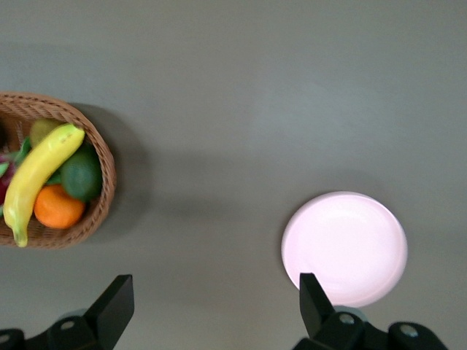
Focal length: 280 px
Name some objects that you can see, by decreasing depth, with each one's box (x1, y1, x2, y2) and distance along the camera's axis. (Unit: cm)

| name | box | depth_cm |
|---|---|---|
| pink plate | [282, 192, 407, 307] | 47.9 |
| pink dragon fruit | [0, 137, 31, 216] | 46.2 |
| brown wicker basket | [0, 91, 116, 249] | 45.1 |
| orange fruit | [34, 184, 85, 229] | 43.3 |
| green avocado | [60, 143, 103, 202] | 42.2 |
| yellow banana | [4, 123, 85, 247] | 40.9 |

